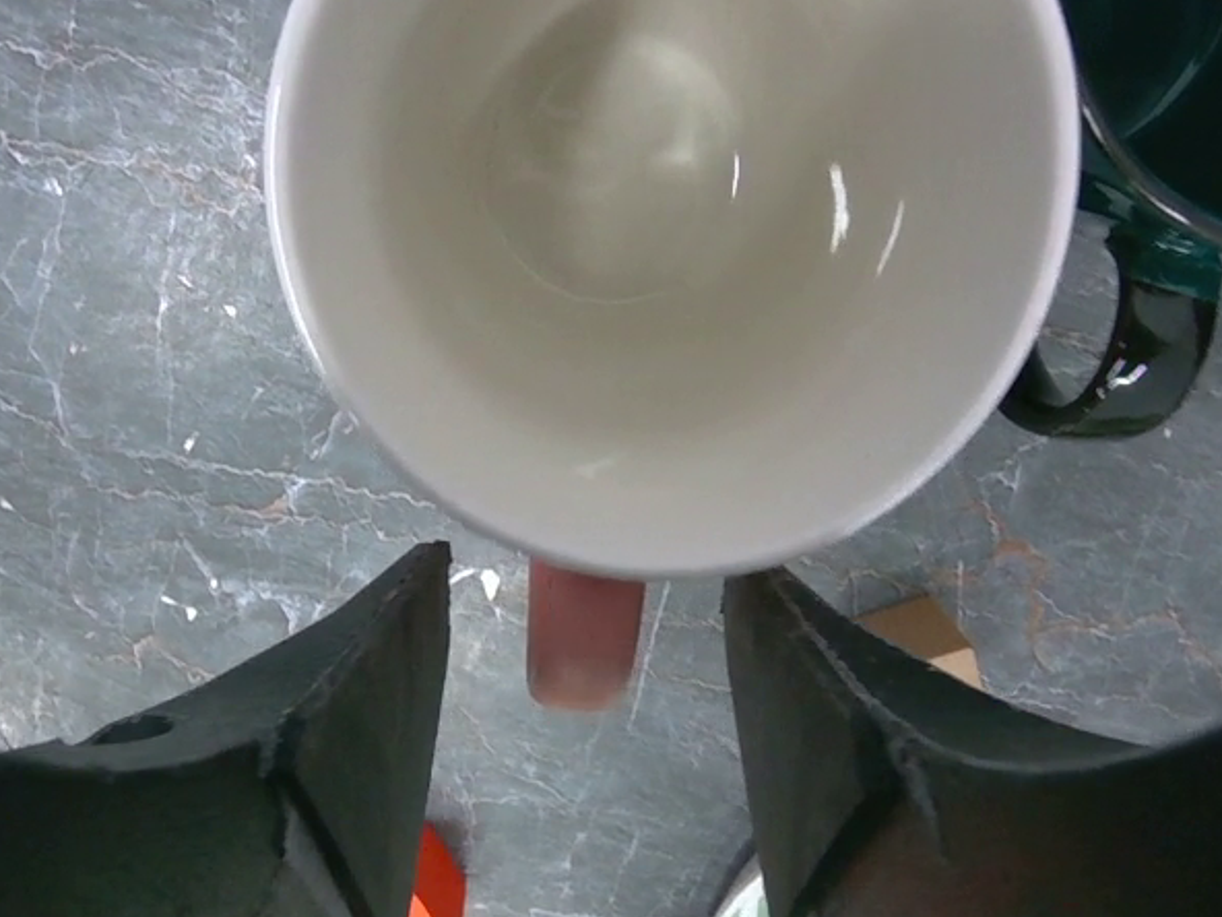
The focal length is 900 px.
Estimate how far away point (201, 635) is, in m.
0.216
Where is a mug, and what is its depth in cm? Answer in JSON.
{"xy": [828, 157], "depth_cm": 11.8}
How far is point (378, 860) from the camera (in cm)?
9.4
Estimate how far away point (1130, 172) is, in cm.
10.8
